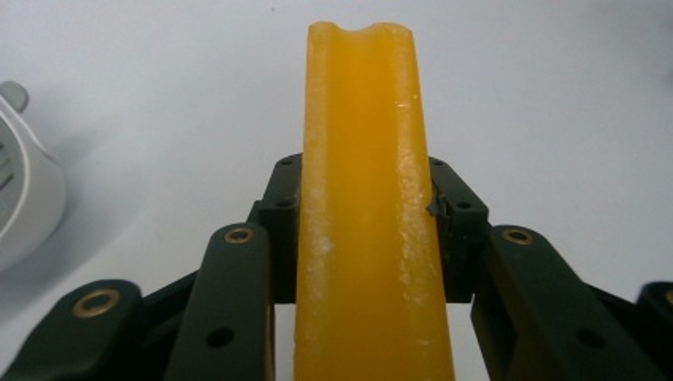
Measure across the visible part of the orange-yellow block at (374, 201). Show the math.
True size ≈ 3.1 cm
Edges: (300, 201), (430, 201)
Apparent size = 430 − 300 = 130 px
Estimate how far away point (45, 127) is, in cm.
21.6
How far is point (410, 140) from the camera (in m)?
0.088
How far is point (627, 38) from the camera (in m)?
0.281
